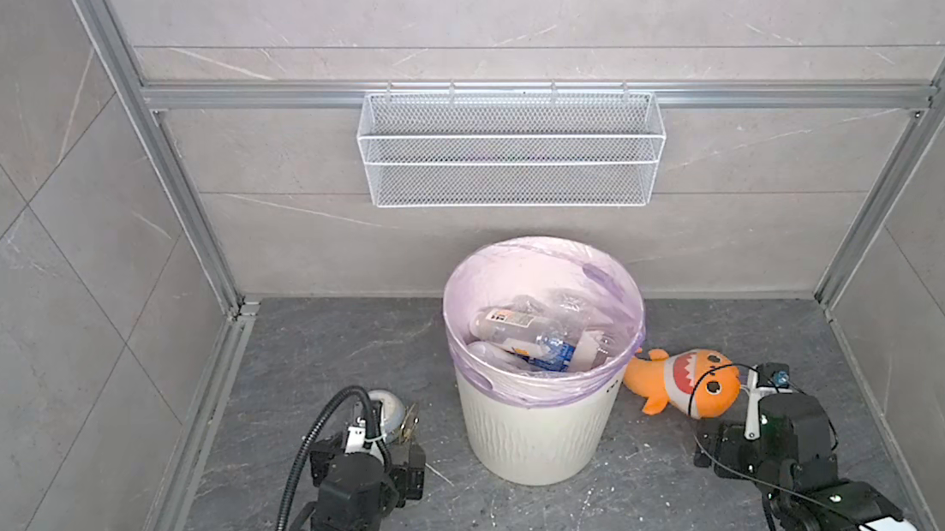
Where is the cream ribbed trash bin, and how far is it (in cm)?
(517, 442), 86.4 cm
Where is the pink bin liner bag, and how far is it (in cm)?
(532, 322), 84.9 cm
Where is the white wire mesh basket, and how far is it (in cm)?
(446, 156), 95.2 cm
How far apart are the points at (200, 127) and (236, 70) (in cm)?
12.5
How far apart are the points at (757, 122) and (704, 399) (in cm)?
44.5
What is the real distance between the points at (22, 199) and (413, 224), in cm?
56.9
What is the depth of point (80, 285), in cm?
82.9
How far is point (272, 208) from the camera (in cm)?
109.9
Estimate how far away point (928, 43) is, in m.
0.891
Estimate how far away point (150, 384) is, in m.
1.000
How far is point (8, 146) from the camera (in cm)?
69.9
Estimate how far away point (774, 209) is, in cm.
110.2
